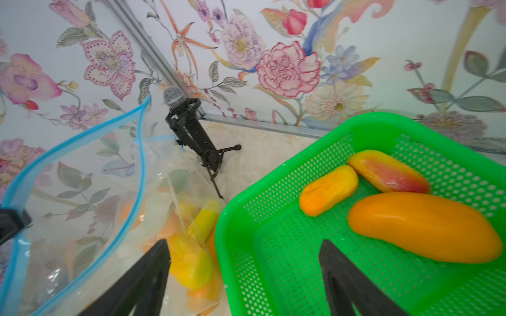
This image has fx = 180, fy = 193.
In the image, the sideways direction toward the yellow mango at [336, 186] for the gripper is right.
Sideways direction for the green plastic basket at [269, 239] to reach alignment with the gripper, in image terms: left.
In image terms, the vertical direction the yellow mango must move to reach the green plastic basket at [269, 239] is down.
